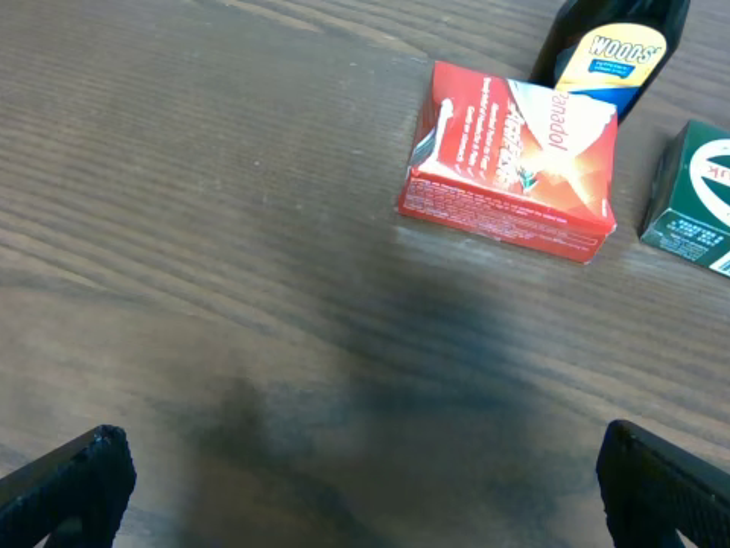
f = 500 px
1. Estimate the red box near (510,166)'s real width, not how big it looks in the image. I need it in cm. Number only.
8.1
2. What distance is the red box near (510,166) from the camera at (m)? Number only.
0.200
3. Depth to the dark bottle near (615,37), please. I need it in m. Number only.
0.201
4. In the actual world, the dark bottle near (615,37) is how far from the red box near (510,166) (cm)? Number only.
7.0
